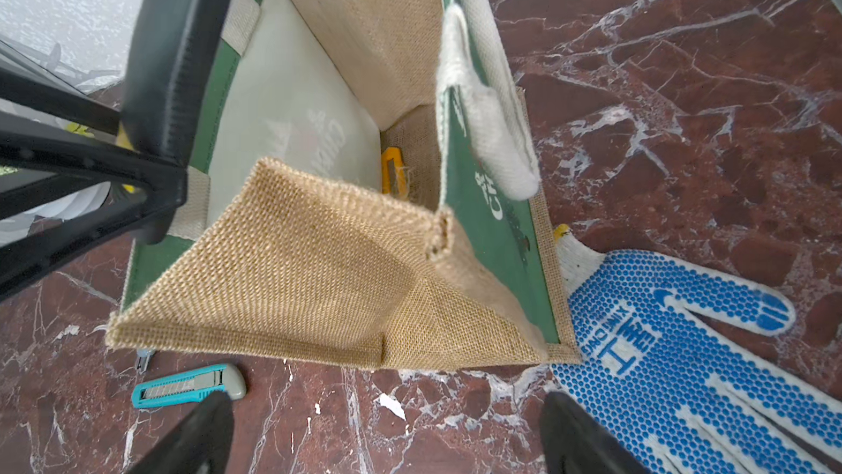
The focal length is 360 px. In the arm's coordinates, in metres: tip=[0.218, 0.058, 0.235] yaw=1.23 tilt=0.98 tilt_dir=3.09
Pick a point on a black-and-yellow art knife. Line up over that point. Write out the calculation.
Black-and-yellow art knife: pixel (184, 15)
Going straight down, the gripper lands at: (497, 397)
Gap right in the image ≈ -0.052 m
Gap up in the image ≈ 0.106 m
Image right, in the arm's axes = (cos(yaw), sin(yaw)) = (cos(1.23), sin(1.23)) = (0.334, 0.942)
Image up, in the arm's axes = (-sin(yaw), cos(yaw)) = (-0.942, 0.334)
Move = gap right × image right + gap up × image up = -0.052 × (0.334, 0.942) + 0.106 × (-0.942, 0.334) = (-0.117, -0.014) m
New position = tip + move = (0.218, 0.058) + (-0.117, -0.014) = (0.101, 0.044) m
Distance to move = √((-0.117)² + (-0.014)²) = 0.118 m
Lined up to begin with (within 0.02 m)? 0.118 ≥ 0.02, so no
